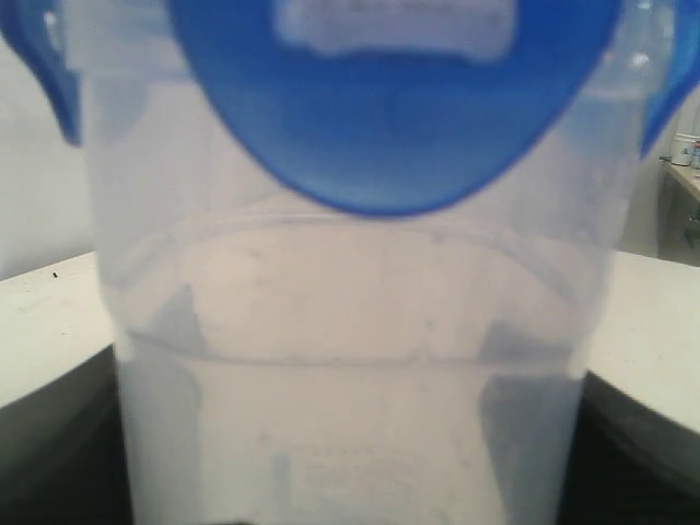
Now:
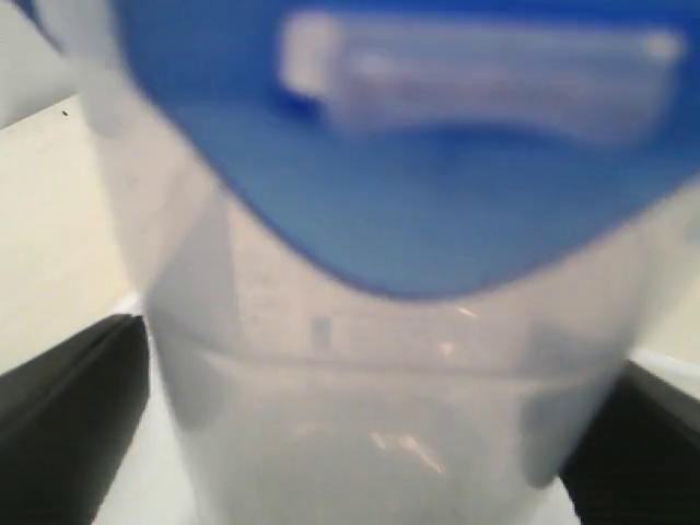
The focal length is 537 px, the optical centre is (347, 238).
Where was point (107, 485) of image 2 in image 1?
on the gripper
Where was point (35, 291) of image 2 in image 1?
out of view
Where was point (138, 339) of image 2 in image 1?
on the gripper
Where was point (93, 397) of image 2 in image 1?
on the gripper
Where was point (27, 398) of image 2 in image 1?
on the gripper
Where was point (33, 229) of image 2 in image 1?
out of view
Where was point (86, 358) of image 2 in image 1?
on the gripper
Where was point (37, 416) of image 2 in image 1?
on the gripper
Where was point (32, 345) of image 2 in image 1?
out of view
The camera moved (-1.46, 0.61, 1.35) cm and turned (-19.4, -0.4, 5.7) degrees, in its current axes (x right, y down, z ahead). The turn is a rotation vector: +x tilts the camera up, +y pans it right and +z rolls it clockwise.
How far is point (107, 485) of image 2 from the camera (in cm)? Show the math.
In image 1: it moves with the camera, so can't triangulate
Depth by eye ≈ 10.4 cm
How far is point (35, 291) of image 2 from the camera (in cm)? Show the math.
In image 1: out of view, so can't triangulate
Depth by eye ≈ 25.1 cm
